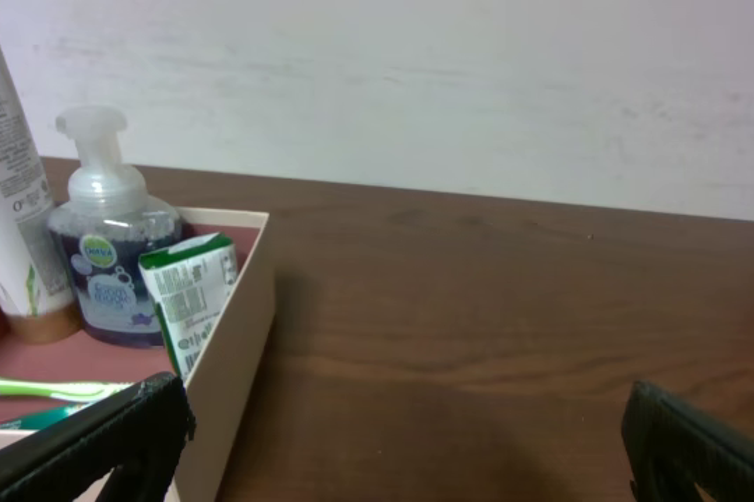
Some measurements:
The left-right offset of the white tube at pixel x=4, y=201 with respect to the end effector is 23.8 cm to the left.
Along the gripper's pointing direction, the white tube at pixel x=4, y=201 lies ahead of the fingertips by 18.3 cm.
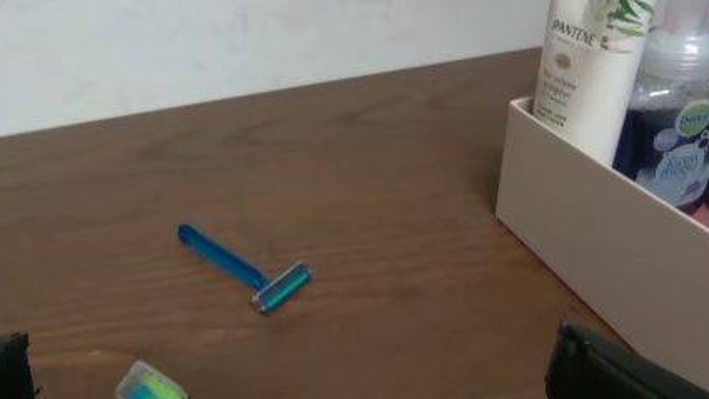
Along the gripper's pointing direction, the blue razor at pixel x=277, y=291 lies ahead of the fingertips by 19.7 cm.
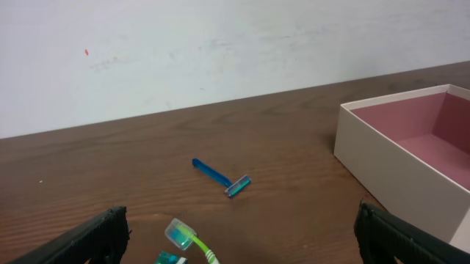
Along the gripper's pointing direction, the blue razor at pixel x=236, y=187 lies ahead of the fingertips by 19.7 cm.
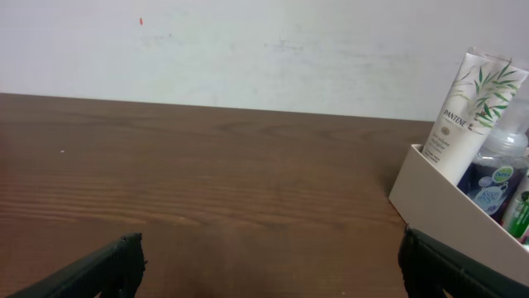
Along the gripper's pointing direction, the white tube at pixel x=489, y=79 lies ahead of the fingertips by 19.0 cm.
